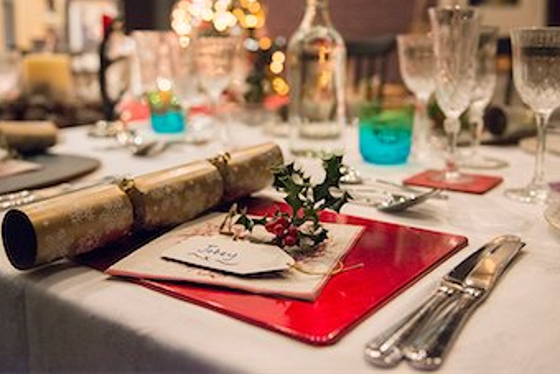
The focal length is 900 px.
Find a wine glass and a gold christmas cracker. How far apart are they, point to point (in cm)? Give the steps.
Wine glass: at (544, 86), depth ≈ 94.9 cm
Gold christmas cracker: at (134, 206), depth ≈ 78.3 cm
Offset in the image plane ≈ 42.0 cm
Depth offset = 94.9 - 78.3 = 16.6 cm
Total distance = √(offset in the image plane² + depth offset²) = √(42.0² + 16.6²) = 45.2 cm
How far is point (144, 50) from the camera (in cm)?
140.6
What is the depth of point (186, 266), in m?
0.730
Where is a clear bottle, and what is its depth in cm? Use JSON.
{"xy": [317, 78], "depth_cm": 127.9}
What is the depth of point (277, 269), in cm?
70.4
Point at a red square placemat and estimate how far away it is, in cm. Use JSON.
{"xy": [340, 294], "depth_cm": 68.3}
